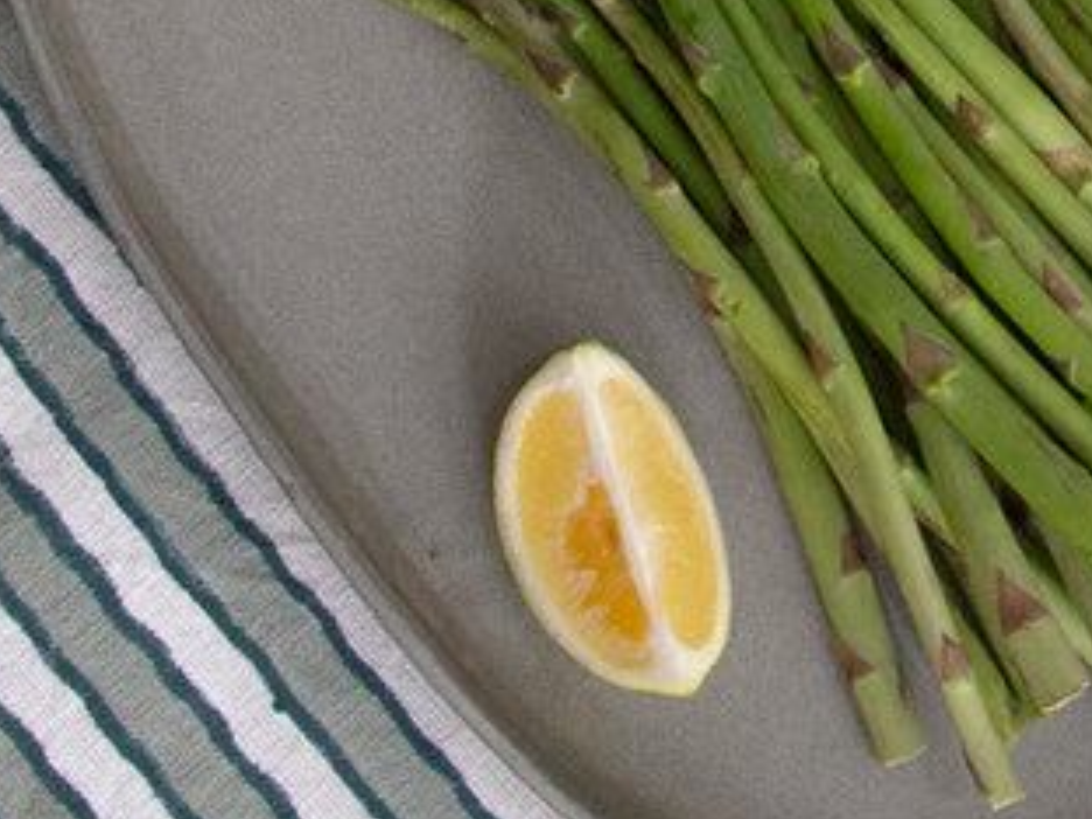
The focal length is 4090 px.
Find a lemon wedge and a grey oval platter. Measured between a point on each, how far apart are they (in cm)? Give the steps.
Lemon wedge: pixel (610, 523), depth ~ 71.9 cm
Grey oval platter: pixel (519, 243), depth ~ 73.4 cm
Difference in the image plane ~ 5.1 cm
Depth difference = 73.4 - 71.9 = 1.5 cm
Total distance = sqrt(difference in the image plane**2 + depth difference**2) = sqrt(5.1**2 + 1.5**2) = 5.3 cm
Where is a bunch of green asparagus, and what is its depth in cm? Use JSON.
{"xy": [866, 47], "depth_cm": 73.2}
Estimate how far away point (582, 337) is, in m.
0.73
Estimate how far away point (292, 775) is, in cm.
73.6
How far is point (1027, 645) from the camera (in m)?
0.72
